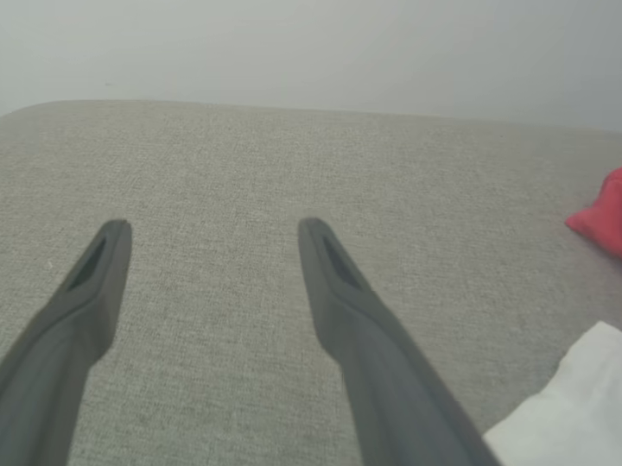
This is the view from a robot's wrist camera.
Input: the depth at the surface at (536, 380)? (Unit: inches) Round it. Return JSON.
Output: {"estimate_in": 8}
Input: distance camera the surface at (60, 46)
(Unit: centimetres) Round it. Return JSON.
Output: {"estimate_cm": 57}
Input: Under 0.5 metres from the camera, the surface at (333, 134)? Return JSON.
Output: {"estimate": true}
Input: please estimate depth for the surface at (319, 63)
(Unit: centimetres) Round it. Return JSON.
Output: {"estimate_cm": 58}
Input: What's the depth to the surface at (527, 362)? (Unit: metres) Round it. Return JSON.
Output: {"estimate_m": 0.21}
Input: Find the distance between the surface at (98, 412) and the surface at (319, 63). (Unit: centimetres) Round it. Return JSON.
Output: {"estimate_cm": 53}
